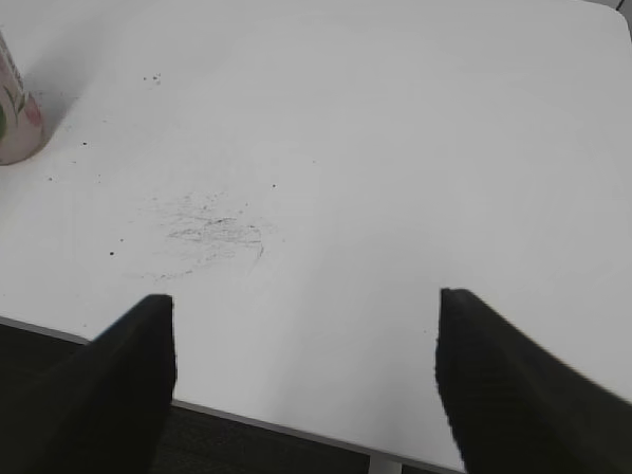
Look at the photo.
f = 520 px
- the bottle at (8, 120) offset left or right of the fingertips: 23 centimetres left
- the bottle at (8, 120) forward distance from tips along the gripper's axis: 31 centimetres
